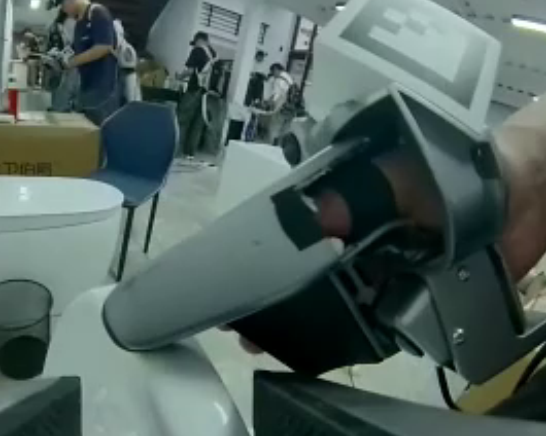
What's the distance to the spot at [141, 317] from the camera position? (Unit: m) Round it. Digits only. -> 0.10
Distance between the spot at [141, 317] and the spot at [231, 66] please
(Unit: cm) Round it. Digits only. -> 509
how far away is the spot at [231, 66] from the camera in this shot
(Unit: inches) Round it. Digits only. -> 180
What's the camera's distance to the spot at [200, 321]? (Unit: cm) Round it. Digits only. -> 11
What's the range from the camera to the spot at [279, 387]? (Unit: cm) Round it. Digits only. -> 7
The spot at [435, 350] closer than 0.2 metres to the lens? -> Yep.
